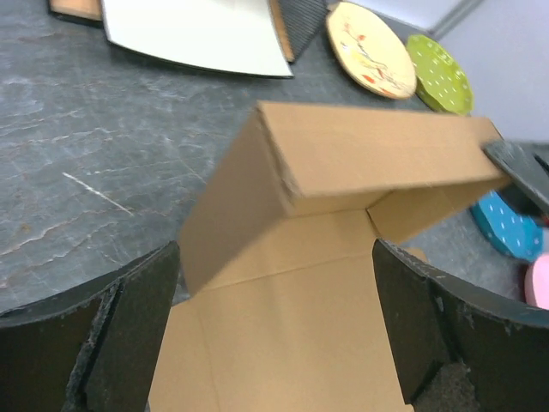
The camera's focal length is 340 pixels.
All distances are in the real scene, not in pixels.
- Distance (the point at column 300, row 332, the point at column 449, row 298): 28 cm
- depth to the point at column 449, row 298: 8 cm
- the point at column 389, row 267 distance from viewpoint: 13 cm
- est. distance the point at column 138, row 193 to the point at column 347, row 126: 21 cm
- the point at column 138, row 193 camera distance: 31 cm
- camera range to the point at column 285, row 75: 41 cm
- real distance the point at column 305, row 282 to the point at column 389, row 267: 25 cm
